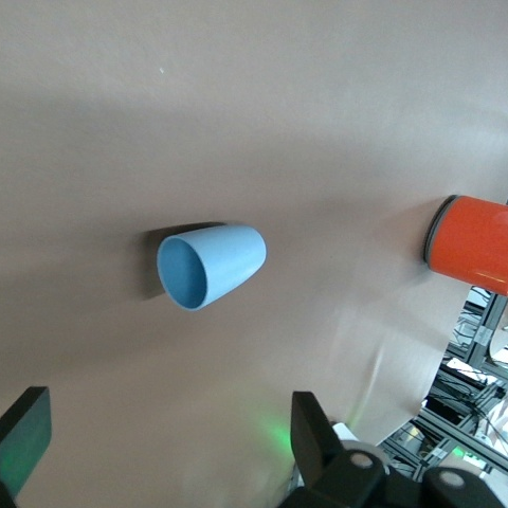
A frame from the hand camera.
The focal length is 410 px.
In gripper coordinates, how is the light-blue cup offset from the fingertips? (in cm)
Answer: Right 1.7 cm; up 3.7 cm; forward 22.9 cm
